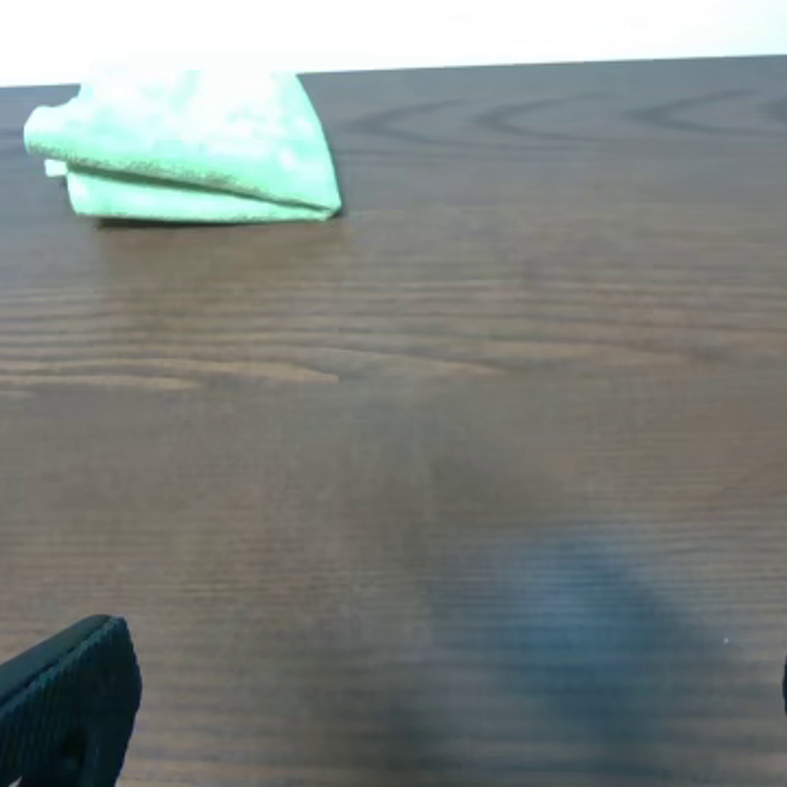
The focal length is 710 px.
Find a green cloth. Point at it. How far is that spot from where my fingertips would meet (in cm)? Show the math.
Where the fingertips would meet: pixel (442, 646), depth ≈ 9.5 cm
Green cloth: pixel (178, 145), depth ≈ 37.6 cm
Forward = object depth − fingertip depth = 37.6 − 9.5 = 28.1 cm
Right of the fingertips ≈ -14.3 cm
Down from the fingertips ≈ -16.7 cm
Total distance = √(forward² + right² + down²) = √(28.1² + (-14.3)² + (-16.7)²) = 35.7 cm
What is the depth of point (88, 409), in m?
0.312
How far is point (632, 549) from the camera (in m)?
0.257
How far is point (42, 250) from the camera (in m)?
0.399
